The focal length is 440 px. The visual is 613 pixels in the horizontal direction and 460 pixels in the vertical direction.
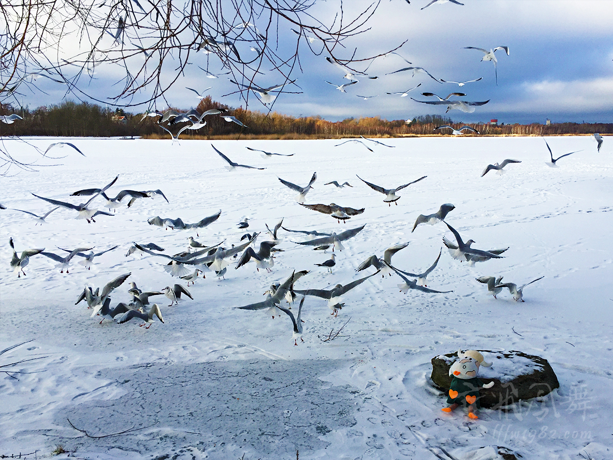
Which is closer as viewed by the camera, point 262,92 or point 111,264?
point 262,92

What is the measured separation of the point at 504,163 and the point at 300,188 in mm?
2549

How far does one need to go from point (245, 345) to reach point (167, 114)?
240 centimetres

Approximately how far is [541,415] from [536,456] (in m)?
0.49

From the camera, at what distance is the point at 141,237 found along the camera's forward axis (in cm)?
855

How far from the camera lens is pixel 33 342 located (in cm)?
465

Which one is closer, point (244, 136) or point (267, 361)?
point (267, 361)

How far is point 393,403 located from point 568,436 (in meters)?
1.24

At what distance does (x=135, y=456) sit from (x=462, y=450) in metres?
2.21

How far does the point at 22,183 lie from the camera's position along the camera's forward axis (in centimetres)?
1399

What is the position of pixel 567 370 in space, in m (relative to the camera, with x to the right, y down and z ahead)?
(2.36, 1.27, 3.95)

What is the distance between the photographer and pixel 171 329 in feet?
16.3

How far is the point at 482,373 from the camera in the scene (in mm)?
3525

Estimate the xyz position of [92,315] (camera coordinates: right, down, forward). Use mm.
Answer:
(-2445, 976, 4996)

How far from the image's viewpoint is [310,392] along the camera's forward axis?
12.2 feet

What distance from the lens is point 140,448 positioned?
3.03m

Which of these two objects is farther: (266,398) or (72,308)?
(72,308)

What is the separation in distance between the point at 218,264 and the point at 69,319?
1.91m

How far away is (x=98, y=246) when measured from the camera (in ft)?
26.4

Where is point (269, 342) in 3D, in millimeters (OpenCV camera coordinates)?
(-386, 1184, 4625)

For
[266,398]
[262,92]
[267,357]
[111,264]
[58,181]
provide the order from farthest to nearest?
[58,181]
[111,264]
[267,357]
[266,398]
[262,92]

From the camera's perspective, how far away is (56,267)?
274 inches

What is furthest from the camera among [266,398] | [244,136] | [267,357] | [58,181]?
[244,136]
